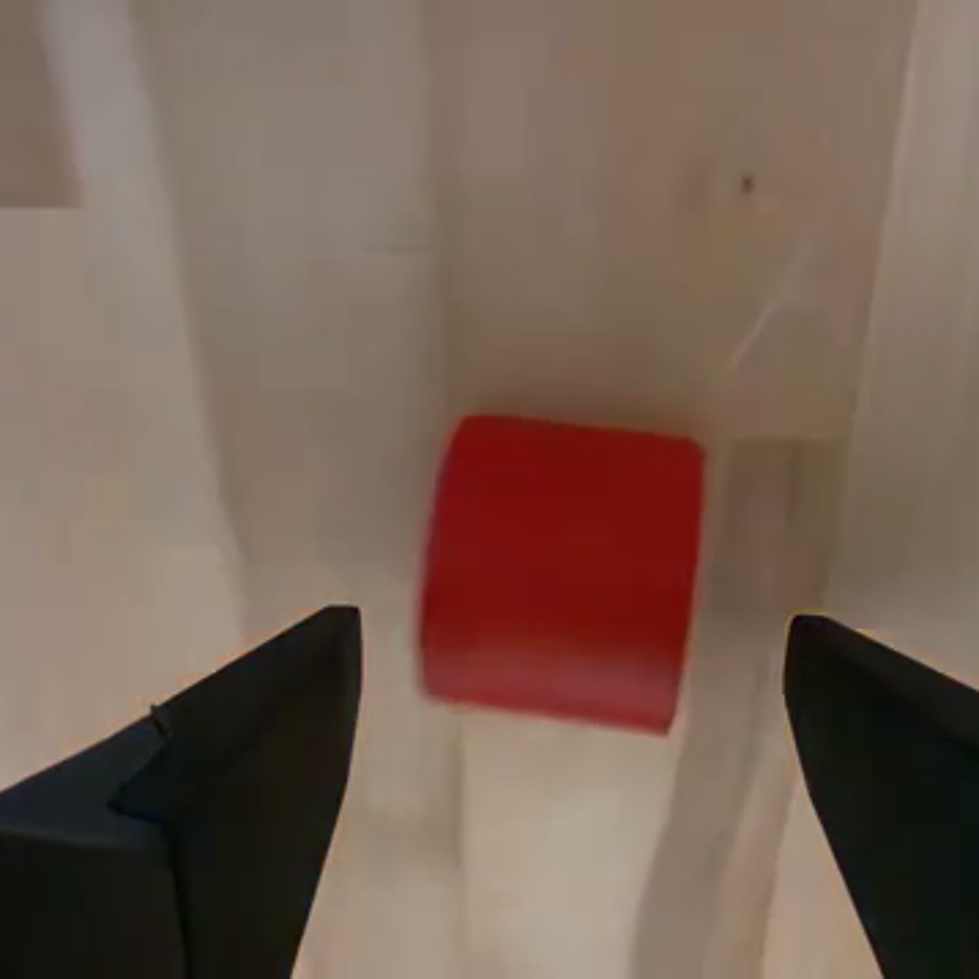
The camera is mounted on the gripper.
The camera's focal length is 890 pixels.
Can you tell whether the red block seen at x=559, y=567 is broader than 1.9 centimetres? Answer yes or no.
Yes
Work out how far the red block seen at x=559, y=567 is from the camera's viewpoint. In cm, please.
9.7
